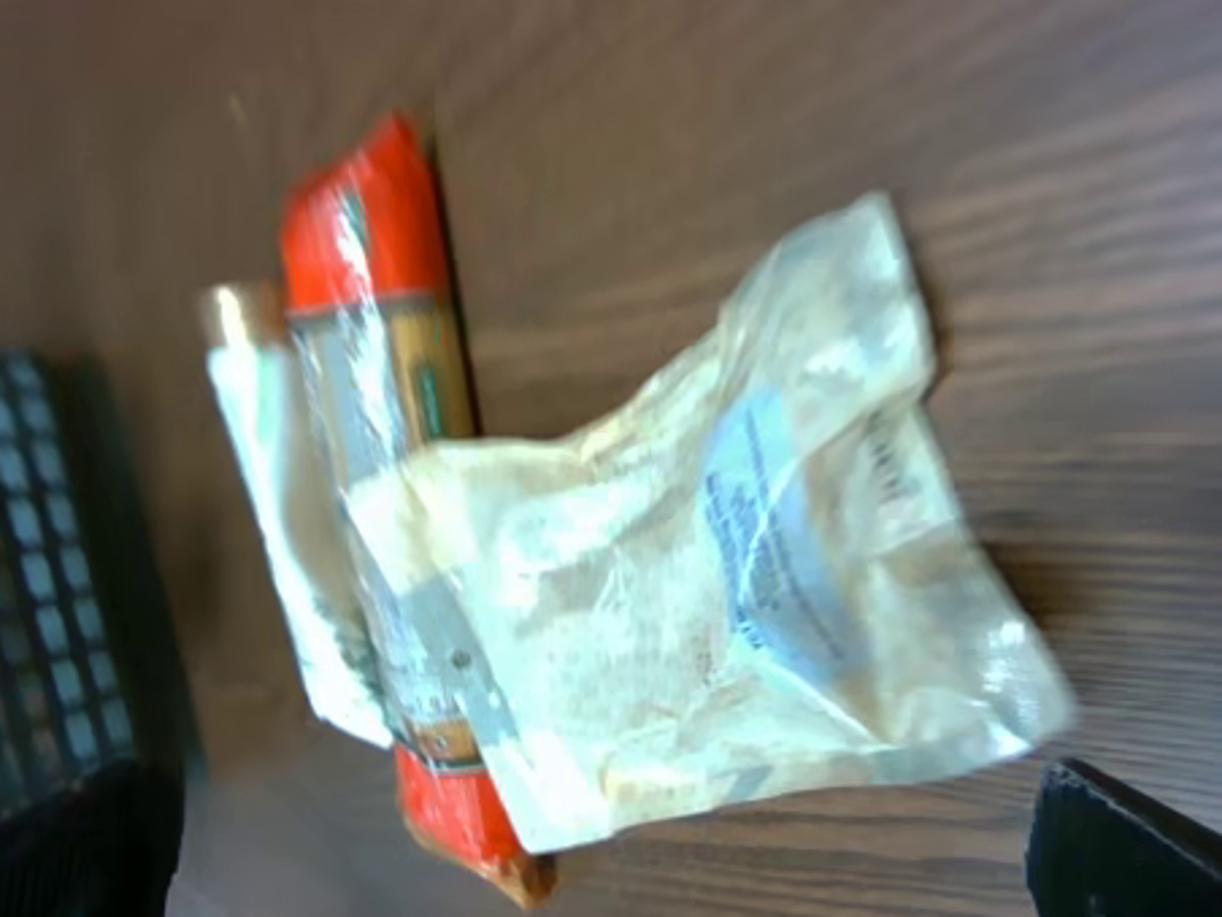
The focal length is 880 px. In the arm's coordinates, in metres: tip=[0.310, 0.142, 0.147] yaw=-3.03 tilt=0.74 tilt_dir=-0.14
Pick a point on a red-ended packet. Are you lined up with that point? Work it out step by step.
Red-ended packet: at (366, 244)
Going straight down, the gripper lands at: (1042, 506)
Offset right in the picture ≈ -0.232 m
Offset up in the picture ≈ 0.060 m
Picture right, in the arm's axes = (cos(yaw), sin(yaw)) = (cos(-3.03), sin(-3.03)) = (-0.994, -0.111)
Picture up, in the arm's axes = (-sin(yaw), cos(yaw)) = (0.111, -0.994)
Move = offset right · picture right + offset up · picture up = -0.232 · (-0.994, -0.111) + 0.060 · (0.111, -0.994) = (0.237, -0.034) m
Goal = tip + move = (0.310, 0.142) + (0.237, -0.034) = (0.547, 0.108) m
Distance to move = √(0.237² + (-0.034)²) = 0.239 m
Lined up (within 0.02 m)? 0.239 ≥ 0.02, so no
